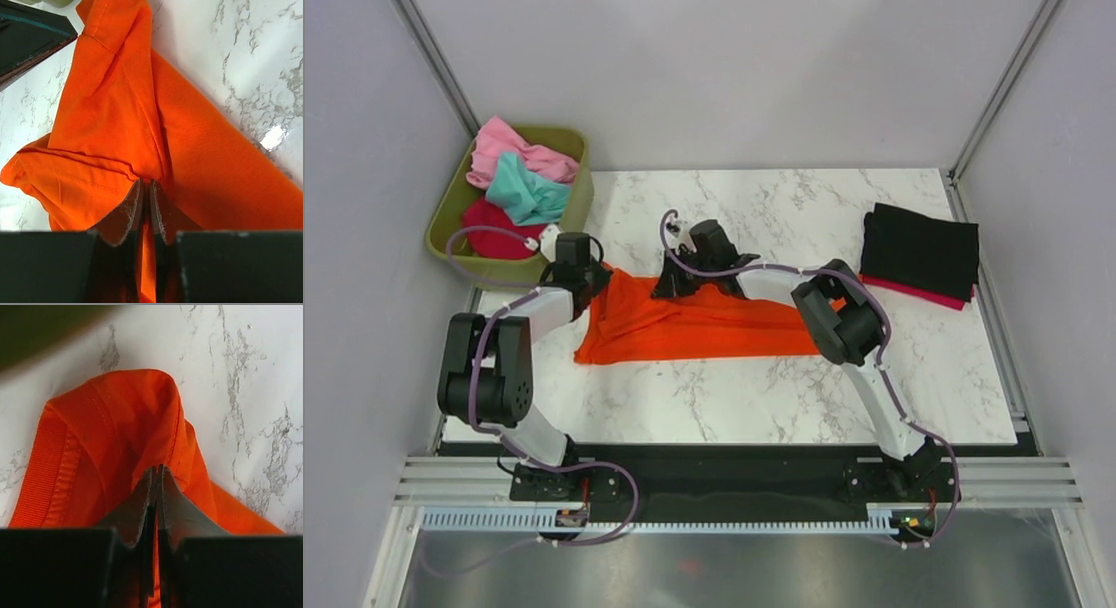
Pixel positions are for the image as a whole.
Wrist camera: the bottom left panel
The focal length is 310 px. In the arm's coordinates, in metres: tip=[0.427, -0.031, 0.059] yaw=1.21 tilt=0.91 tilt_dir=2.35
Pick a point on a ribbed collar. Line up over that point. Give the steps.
Ribbed collar: at (48, 475)
Going straight down, the gripper lands at: (133, 466)
Offset right in the picture ≈ -0.043 m
Offset up in the picture ≈ -0.002 m
Picture right, in the arm's axes = (cos(yaw), sin(yaw)) = (cos(1.21), sin(1.21)) = (0.353, 0.936)
Picture up, in the arm's axes = (-sin(yaw), cos(yaw)) = (-0.936, 0.353)
Move = offset right × picture right + offset up × picture up = -0.043 × (0.353, 0.936) + (-0.002) × (-0.936, 0.353) = (-0.013, -0.041) m
New position = tip + move = (0.427, -0.031) + (-0.013, -0.041) = (0.414, -0.072) m
Distance to move = √((-0.013)² + (-0.041)²) = 0.043 m
Lined up before the move (within 0.02 m)? 0.043 ≥ 0.02, so no
